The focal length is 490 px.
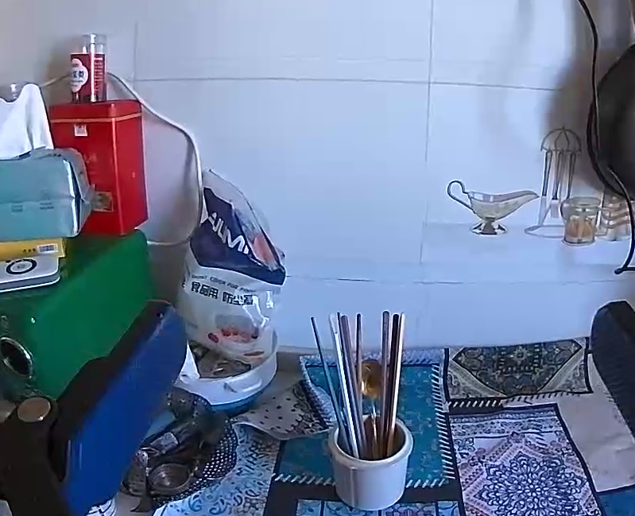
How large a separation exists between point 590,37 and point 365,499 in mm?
661

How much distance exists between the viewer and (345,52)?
23.90 inches

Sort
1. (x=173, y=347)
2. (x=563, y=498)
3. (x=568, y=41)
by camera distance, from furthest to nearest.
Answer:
(x=568, y=41) → (x=563, y=498) → (x=173, y=347)

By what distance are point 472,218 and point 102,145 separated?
53.1 cm

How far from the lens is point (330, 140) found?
65.6 cm

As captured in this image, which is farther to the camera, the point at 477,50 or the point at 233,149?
the point at 233,149

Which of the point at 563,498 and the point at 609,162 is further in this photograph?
the point at 609,162

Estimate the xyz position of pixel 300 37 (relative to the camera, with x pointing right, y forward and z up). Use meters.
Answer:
(-0.028, 0.607, 0.292)

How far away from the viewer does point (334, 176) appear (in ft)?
2.21

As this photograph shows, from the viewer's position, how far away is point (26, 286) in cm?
49.0

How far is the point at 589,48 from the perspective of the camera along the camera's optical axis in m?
0.55

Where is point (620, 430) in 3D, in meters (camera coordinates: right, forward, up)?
(0.422, 0.585, -0.275)

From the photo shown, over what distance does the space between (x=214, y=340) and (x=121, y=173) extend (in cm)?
26.4

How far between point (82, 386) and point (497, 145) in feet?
2.08

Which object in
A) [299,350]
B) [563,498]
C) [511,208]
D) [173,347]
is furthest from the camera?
[299,350]

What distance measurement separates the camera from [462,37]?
0.57 meters

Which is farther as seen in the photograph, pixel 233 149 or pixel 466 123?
pixel 233 149

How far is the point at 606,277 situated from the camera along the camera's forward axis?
673 millimetres

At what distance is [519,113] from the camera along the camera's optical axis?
601mm

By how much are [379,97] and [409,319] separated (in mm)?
337

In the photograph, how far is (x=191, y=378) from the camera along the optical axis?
602 mm

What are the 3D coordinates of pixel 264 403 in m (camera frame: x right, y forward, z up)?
(-0.082, 0.698, -0.215)

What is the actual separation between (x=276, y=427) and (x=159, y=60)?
1.776ft
